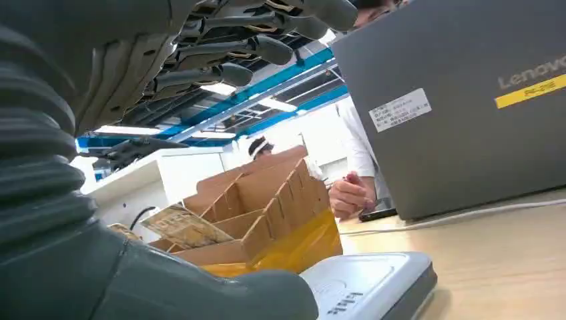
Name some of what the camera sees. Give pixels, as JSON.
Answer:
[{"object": "sensor", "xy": [374, 287]}]

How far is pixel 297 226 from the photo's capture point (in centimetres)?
25.9

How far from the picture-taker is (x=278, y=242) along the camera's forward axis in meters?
0.23
